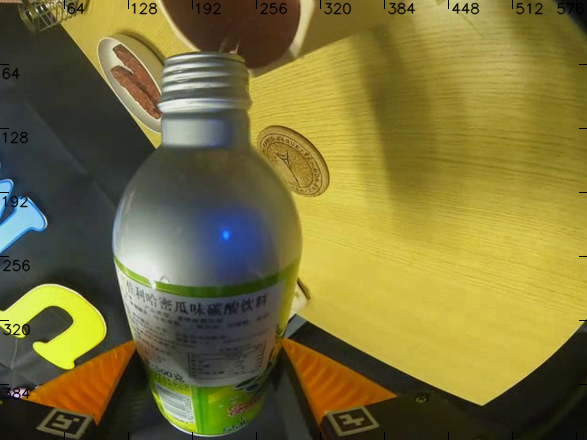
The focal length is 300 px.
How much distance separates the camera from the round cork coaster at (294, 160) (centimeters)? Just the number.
35.4
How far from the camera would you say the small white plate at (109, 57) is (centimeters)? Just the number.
35.1
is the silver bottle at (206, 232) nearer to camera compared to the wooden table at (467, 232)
Yes
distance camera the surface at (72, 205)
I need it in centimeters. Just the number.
58.1
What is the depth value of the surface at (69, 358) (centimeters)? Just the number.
61.8
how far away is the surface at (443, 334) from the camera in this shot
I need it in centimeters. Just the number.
39.3
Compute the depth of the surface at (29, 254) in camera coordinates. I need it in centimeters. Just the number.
53.5
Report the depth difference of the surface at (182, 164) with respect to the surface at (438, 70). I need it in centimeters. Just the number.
-8.7
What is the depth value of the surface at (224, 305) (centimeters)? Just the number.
7.9
